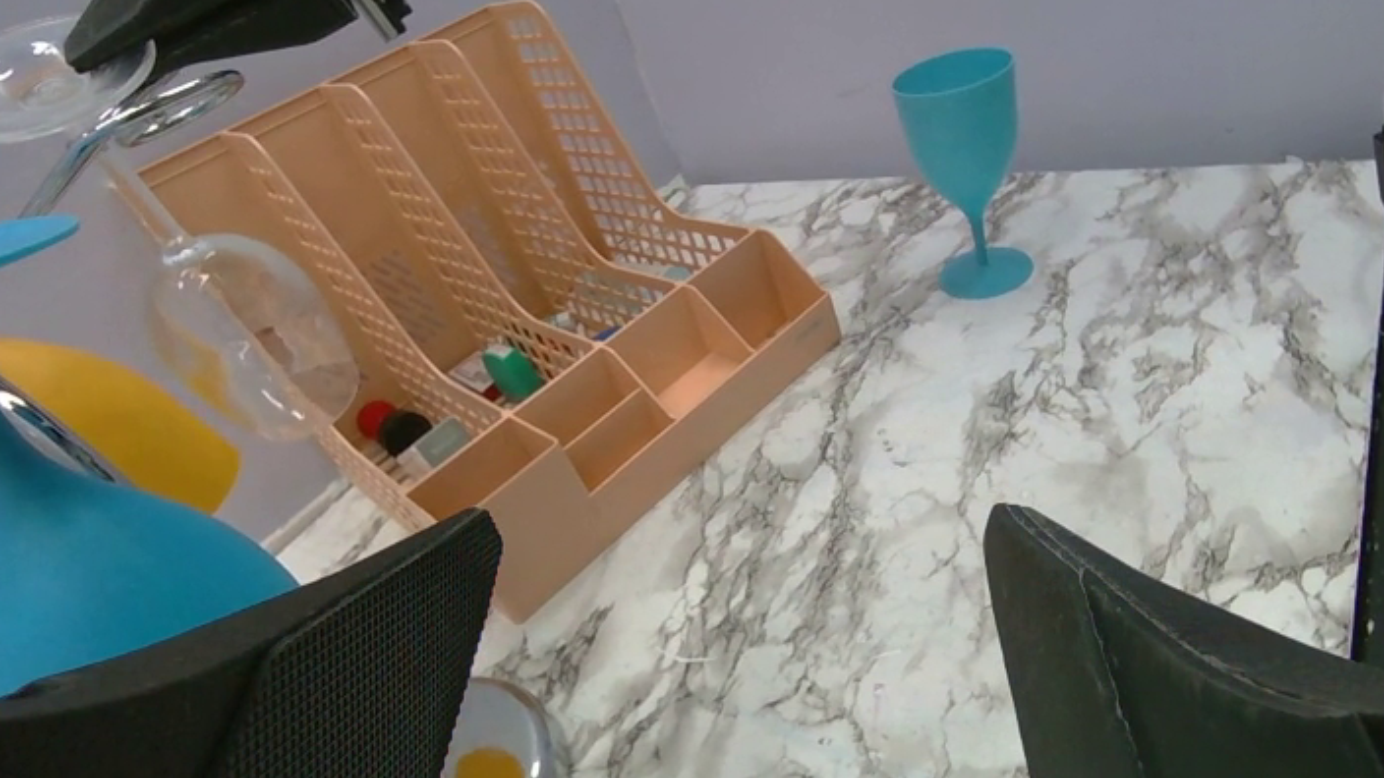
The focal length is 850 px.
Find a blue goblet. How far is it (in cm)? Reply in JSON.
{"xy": [954, 89], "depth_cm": 55.8}
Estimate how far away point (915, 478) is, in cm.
53.1
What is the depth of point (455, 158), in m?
0.73
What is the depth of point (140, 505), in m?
0.22
